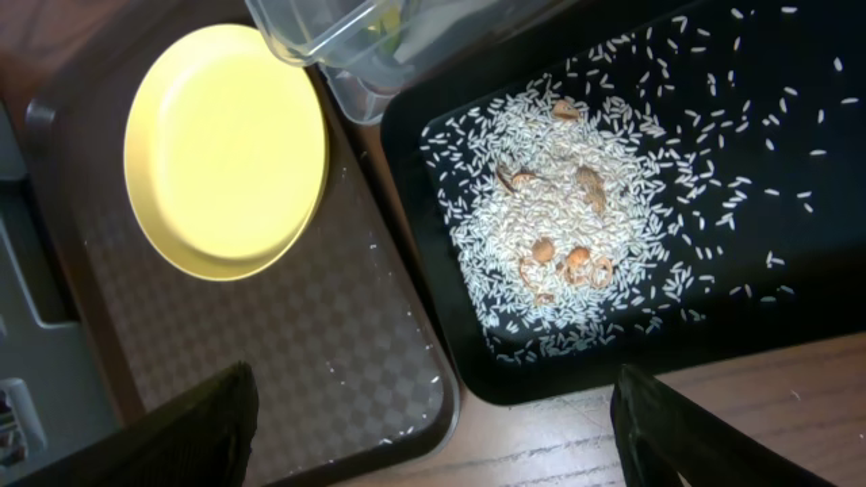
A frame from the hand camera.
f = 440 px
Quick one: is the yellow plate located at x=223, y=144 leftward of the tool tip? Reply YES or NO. YES
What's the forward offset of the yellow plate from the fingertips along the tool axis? 26.7 cm
